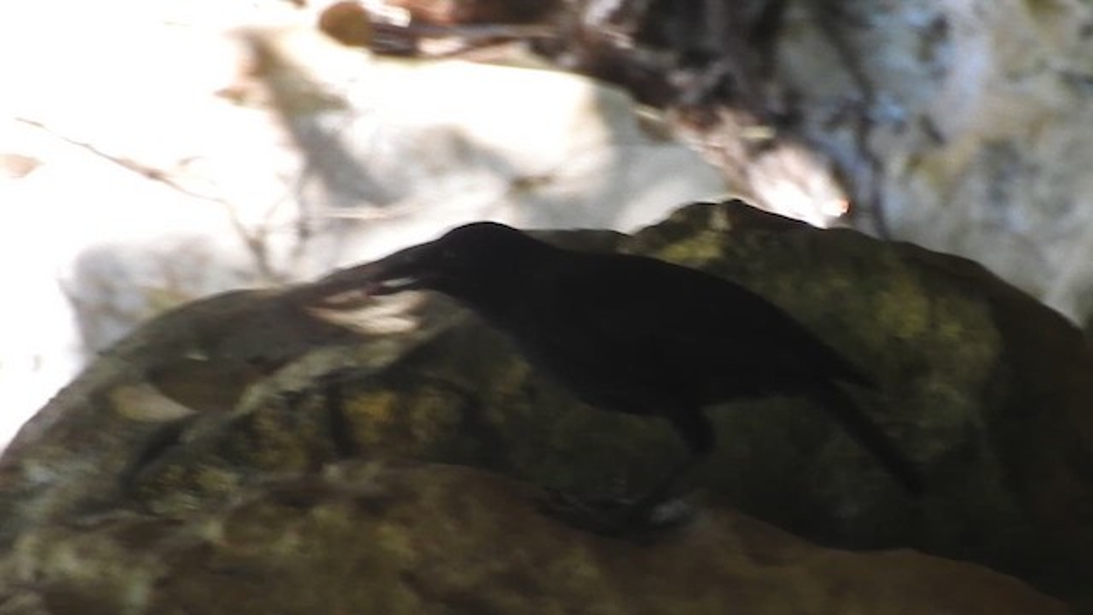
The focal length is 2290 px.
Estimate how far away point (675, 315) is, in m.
0.972
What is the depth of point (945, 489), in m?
1.074
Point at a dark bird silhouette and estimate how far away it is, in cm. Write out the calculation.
Location: (631, 330)
Opposite edges: (323, 279), (912, 468)
Size in the image = √((912 - 323)² + (468 - 279)²) = 619 px
Physical size ≈ 26.5 cm
Depth = focal length · physical size / size in the image = 2290 · 26.5 / 619 = 98.0 cm
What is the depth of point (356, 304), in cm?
120.7
